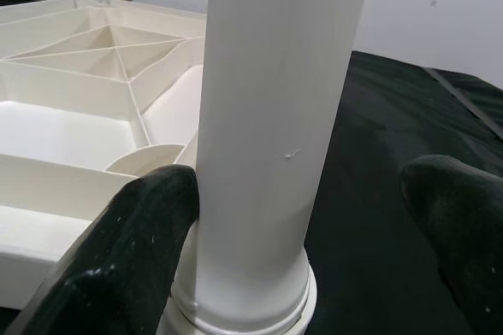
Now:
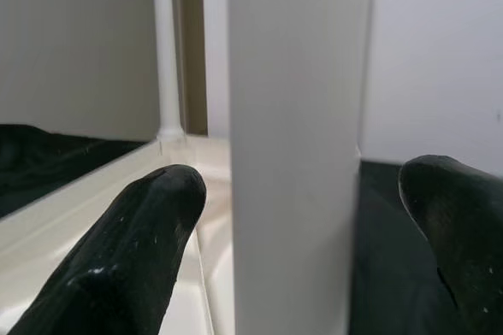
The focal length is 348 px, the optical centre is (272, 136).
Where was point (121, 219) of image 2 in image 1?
on the gripper
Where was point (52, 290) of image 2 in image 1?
on the gripper
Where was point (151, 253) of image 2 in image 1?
on the gripper
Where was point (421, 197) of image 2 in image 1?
on the gripper
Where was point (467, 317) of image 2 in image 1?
on the gripper
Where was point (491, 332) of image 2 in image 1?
on the gripper
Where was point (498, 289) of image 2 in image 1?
on the gripper
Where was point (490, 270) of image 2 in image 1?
on the gripper
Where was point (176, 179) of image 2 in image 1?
on the gripper
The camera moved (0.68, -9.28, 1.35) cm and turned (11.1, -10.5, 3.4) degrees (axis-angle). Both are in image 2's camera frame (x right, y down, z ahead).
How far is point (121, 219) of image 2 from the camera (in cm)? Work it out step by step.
Same point in image 1: it moves with the camera, so can't triangulate
Estimated depth ≈ 6.6 cm
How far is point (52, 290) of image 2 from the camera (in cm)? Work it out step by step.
Same point in image 1: it moves with the camera, so can't triangulate
Estimated depth ≈ 5.7 cm
